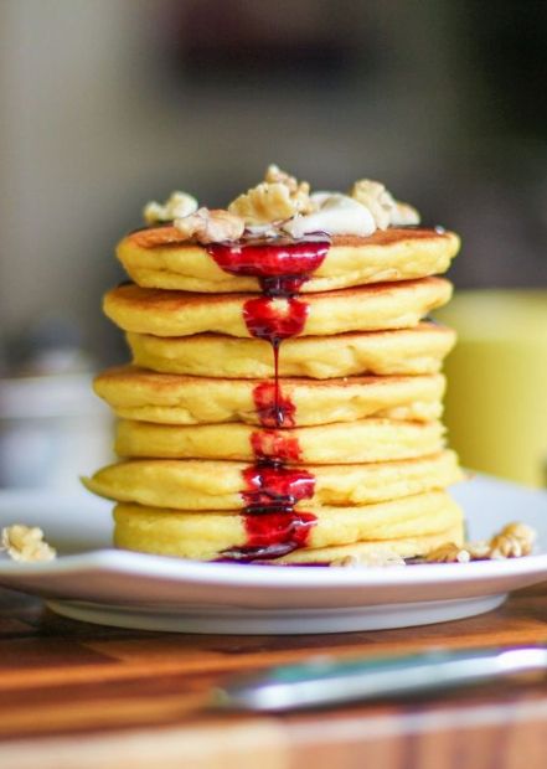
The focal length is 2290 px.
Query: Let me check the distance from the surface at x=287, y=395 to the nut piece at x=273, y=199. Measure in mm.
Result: 57
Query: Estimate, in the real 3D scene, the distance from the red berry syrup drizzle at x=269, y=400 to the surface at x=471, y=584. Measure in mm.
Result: 84
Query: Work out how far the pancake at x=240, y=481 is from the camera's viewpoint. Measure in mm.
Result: 644
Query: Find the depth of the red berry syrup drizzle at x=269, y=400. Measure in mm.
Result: 645
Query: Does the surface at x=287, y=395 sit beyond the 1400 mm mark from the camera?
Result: No
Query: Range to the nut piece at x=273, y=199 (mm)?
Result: 654
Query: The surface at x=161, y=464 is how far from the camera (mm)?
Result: 656
